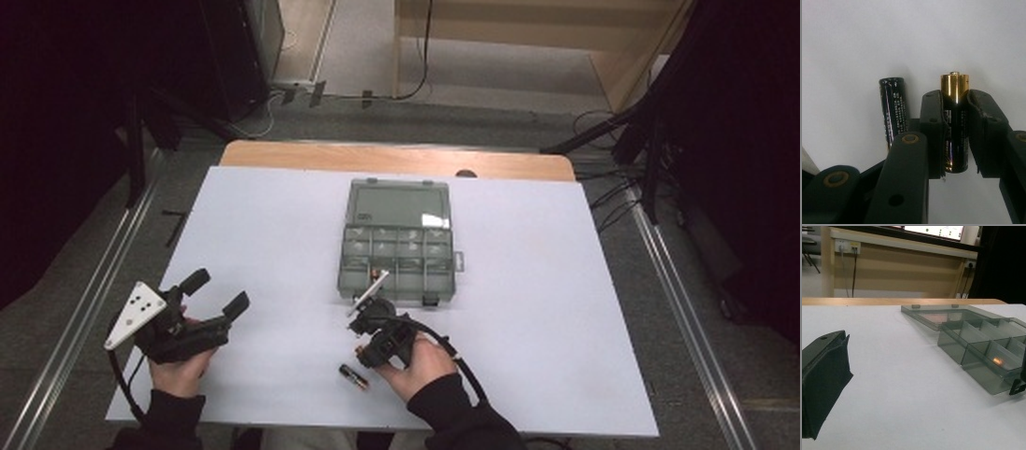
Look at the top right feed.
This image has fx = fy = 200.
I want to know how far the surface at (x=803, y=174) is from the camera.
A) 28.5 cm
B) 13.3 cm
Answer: A
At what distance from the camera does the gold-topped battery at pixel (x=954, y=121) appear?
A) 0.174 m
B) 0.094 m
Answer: B
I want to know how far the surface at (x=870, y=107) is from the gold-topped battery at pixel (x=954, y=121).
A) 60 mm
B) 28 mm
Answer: A
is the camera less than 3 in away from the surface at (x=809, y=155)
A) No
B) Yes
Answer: A
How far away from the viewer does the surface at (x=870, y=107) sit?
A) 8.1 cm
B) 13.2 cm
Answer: B
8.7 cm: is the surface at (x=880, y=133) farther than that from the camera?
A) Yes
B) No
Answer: A
